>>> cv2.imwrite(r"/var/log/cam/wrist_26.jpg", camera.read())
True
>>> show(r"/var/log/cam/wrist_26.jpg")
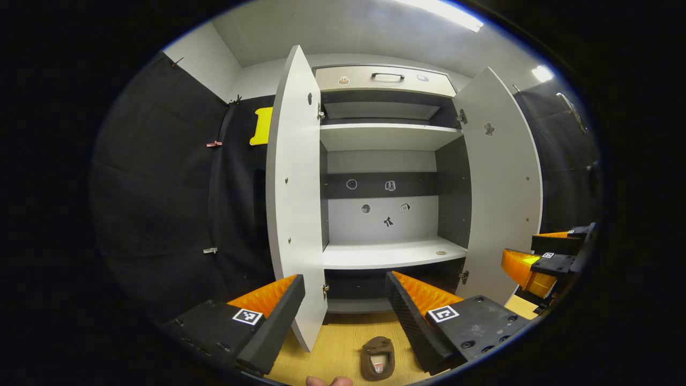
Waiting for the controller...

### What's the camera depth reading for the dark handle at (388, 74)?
Its depth is about 449 mm.

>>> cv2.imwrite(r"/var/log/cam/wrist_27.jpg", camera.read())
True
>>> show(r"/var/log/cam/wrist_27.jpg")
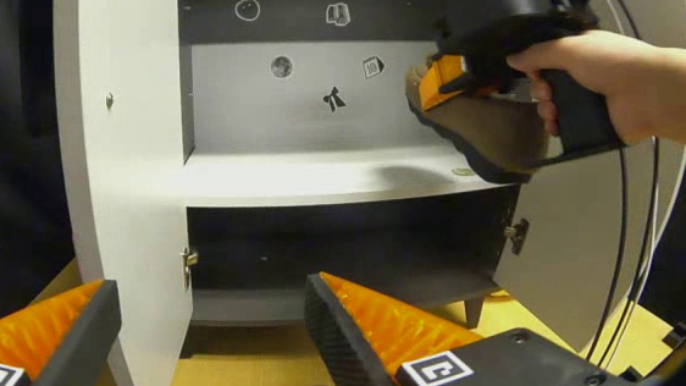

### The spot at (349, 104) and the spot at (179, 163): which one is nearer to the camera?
The spot at (179, 163), by the look of it.

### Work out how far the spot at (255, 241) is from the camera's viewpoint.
It's 709 mm away.

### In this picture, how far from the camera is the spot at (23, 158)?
710 mm from the camera.

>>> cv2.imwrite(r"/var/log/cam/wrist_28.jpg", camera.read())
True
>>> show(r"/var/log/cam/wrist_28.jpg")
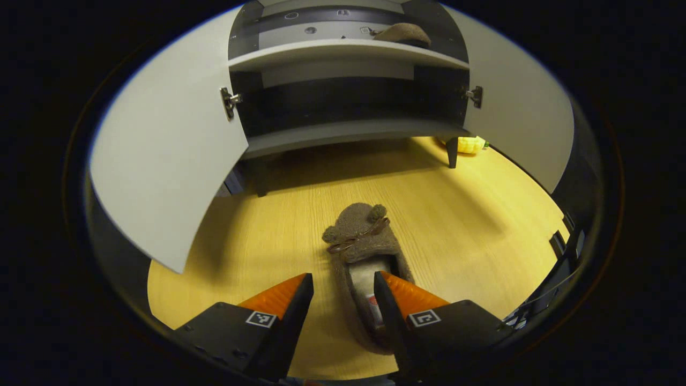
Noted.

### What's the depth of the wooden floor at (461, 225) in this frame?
Looks like 237 mm.

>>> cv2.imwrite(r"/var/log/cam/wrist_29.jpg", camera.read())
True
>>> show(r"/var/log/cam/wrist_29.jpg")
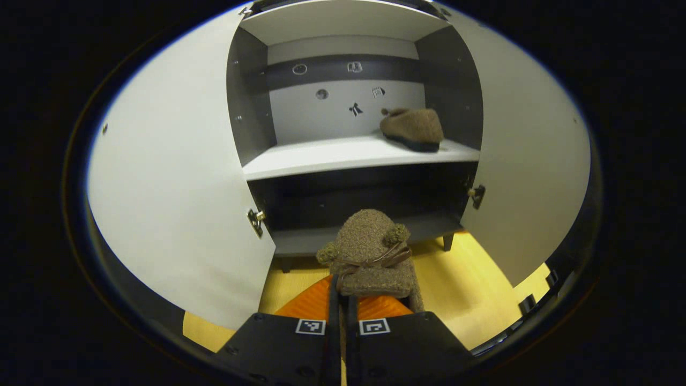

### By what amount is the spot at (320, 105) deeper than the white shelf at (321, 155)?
136 mm behind.

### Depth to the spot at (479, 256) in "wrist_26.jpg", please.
Roughly 349 mm from the viewpoint.

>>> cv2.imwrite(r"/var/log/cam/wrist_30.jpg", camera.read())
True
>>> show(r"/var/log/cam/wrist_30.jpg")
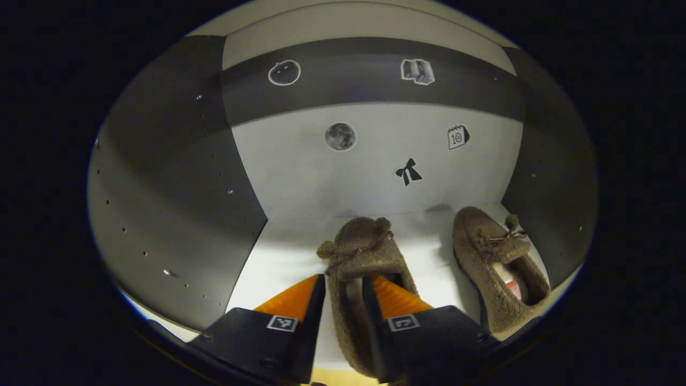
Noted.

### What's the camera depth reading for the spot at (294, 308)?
Somewhere near 80 mm.

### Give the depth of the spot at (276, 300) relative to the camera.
Around 87 mm.

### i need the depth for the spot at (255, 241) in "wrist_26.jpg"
902 mm from the camera.

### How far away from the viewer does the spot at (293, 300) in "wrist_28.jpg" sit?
Roughly 91 mm.

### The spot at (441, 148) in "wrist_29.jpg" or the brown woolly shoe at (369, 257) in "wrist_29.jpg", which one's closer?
Going with the brown woolly shoe at (369, 257) in "wrist_29.jpg".

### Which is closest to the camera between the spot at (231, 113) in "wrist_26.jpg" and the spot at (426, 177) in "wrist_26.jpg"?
That would be the spot at (426, 177) in "wrist_26.jpg".

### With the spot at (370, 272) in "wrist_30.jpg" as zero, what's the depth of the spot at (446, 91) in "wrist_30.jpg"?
The spot at (446, 91) in "wrist_30.jpg" is farther by 22 mm.

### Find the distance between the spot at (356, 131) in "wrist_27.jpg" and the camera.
Approximately 741 mm.

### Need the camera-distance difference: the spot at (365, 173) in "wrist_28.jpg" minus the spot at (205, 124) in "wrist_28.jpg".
Close to 233 mm.

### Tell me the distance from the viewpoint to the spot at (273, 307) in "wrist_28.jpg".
The depth is 78 mm.

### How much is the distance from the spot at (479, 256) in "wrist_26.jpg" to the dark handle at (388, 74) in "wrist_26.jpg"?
They're about 734 mm apart.

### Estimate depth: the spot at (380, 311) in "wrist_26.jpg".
459 mm.

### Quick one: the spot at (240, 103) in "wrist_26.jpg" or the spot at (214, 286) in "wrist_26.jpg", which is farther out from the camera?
The spot at (240, 103) in "wrist_26.jpg" is the more distant one.

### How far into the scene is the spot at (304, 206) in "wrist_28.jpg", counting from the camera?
313 mm.

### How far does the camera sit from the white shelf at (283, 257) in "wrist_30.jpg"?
The white shelf at (283, 257) in "wrist_30.jpg" sits about 234 mm away.

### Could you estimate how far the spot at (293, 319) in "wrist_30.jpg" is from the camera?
Approximately 65 mm.

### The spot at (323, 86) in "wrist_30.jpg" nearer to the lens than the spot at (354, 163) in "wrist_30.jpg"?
Yes.

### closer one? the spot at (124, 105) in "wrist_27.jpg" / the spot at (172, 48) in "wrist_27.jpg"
Going with the spot at (124, 105) in "wrist_27.jpg".

